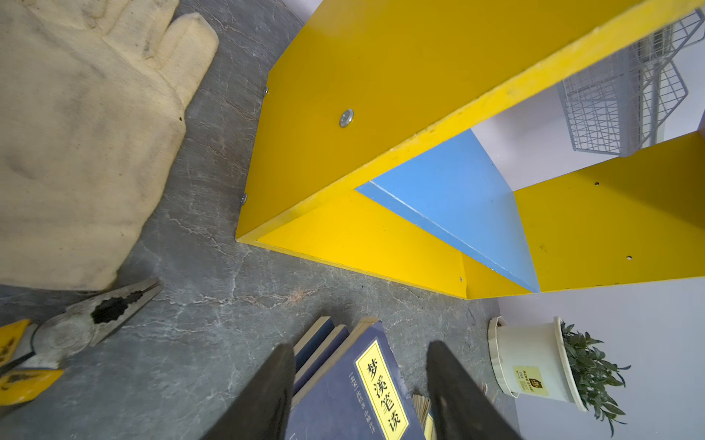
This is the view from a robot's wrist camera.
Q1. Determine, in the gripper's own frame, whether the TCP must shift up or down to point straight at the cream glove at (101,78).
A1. up

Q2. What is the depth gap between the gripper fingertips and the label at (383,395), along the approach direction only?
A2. approx. 0.080 m

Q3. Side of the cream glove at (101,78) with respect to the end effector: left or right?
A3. left

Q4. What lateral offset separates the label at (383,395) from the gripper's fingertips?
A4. right by 0.027 m

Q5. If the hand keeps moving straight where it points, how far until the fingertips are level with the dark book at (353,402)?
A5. approx. 0.064 m

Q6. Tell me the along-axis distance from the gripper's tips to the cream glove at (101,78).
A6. approx. 0.130 m

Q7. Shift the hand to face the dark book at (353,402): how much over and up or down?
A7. left by 0.001 m / down by 0.145 m

